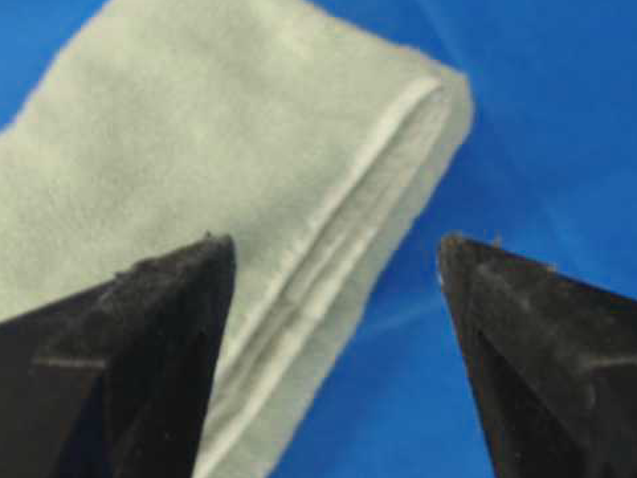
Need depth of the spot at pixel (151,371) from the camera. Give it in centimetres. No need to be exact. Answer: I'd estimate 10 cm.
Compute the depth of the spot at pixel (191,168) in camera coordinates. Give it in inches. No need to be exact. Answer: About 15 in from the camera.
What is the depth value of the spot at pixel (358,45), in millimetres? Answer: The depth is 396 mm.
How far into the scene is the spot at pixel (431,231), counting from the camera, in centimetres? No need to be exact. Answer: It's 44 cm away.
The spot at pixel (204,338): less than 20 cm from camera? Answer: Yep.
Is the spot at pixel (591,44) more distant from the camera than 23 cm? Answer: Yep.
